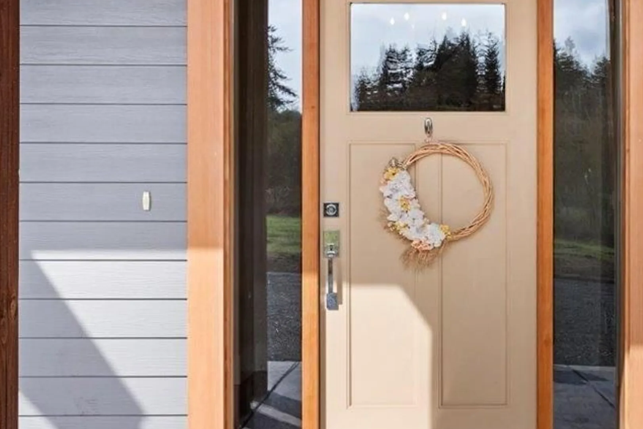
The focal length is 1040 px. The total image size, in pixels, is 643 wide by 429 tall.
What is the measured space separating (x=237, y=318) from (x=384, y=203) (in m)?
0.70

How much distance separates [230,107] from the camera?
391 cm

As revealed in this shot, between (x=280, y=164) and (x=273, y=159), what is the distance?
0.11ft

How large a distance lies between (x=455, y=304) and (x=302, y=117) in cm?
92

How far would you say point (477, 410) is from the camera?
394 centimetres

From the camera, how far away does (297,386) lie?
4044 mm

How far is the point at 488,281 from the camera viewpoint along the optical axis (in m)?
3.96

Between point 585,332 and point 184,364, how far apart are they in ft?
4.91

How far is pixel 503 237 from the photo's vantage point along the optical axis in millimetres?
3947

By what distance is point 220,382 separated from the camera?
12.5 feet

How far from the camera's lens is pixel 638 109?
3.68 m

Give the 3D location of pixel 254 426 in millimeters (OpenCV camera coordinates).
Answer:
(-254, 821, 4075)

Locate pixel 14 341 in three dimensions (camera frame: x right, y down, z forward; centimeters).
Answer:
(-67, 29, 243)

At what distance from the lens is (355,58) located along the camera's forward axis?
4.03 meters

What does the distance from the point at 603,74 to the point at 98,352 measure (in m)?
2.14

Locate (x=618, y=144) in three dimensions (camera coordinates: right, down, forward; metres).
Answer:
(1.13, -0.27, 3.85)

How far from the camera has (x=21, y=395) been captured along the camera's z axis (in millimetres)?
3927

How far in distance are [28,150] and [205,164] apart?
2.08 ft
